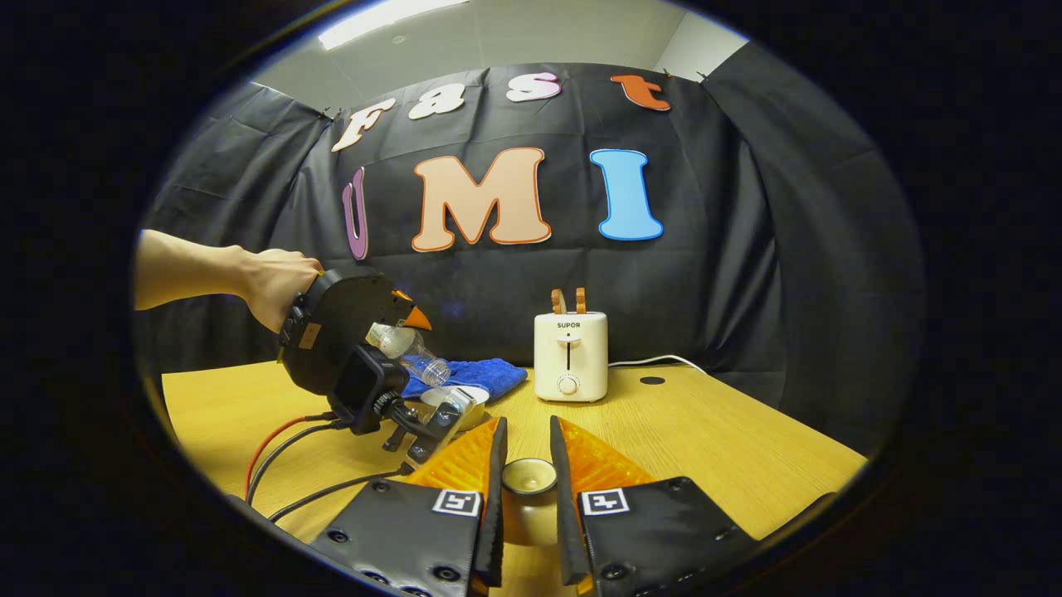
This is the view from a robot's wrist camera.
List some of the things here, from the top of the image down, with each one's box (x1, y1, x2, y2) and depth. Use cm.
1. orange letter M: [412, 148, 551, 252]; 63.1 cm
2. blue letter I: [590, 149, 663, 240]; 59.7 cm
3. purple letter U: [342, 167, 368, 260]; 68.0 cm
4. white toaster: [533, 312, 608, 402]; 41.8 cm
5. blue cloth: [402, 358, 528, 402]; 48.4 cm

